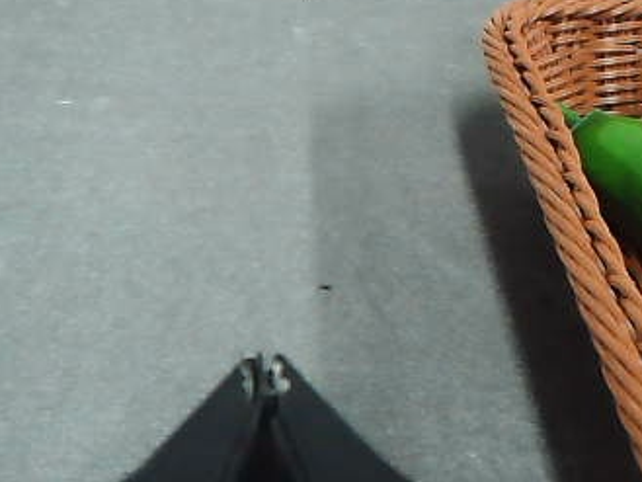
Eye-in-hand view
what correction lines the end effector up with the brown woven wicker basket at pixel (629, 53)? horizontal and vertical
A rough figure will do. Answer in a sentence. In the plane perpendicular to the gripper's axis, the tool must move to align with the brown woven wicker basket by 136 mm to the right and 9 mm up.
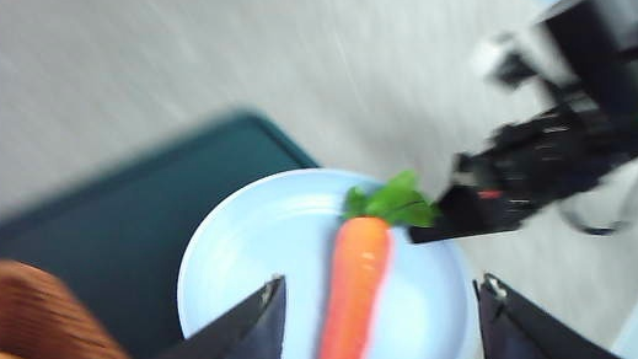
what correction lines the end effector up with the brown woven wicker basket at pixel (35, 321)? horizontal and vertical
A rough figure will do. Answer in a sentence. In the plane perpendicular to the gripper's axis, the tool must move to align with the brown woven wicker basket by 209 mm to the left and 125 mm down.
